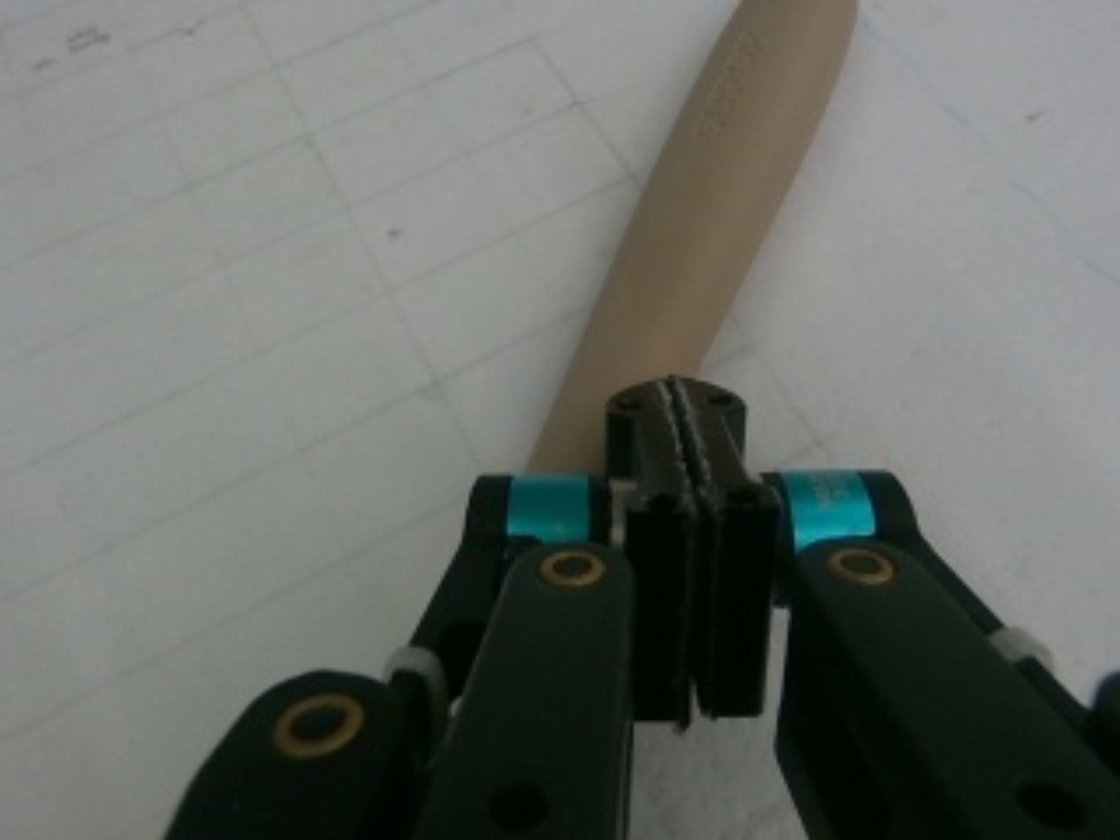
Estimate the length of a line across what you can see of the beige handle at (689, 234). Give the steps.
True size: about 1.7 cm
Edge pixels: (637, 208), (746, 263)
Size in the image = sqrt((746 - 637)^2 + (263 - 208)^2) = 122 px
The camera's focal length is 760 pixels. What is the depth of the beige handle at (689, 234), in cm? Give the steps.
Distance from the camera = focal length * true size / size in the image = 760 * 1.7 / 122 = 10.6 cm
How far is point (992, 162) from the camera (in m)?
0.13
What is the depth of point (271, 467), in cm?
11.7
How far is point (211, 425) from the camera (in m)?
0.12
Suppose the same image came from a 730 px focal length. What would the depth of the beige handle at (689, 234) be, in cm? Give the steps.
Distance from the camera = focal length * true size / size in the image = 730 * 1.7 / 122 = 10.2 cm
